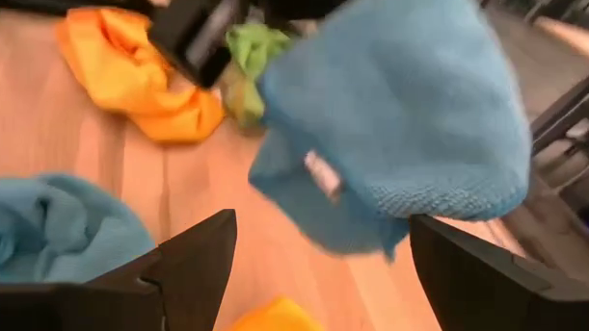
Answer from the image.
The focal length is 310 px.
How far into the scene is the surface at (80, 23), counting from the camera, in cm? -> That's 40.0 centimeters.
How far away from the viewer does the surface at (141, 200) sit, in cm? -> I'd estimate 32.7 centimeters.
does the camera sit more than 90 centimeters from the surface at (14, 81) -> no
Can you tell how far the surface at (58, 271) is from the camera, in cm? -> I'd say 22.9 centimeters.
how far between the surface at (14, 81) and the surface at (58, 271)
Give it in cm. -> That's roughly 28.8 centimeters.
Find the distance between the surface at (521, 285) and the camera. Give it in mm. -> Maybe 60 millimeters.
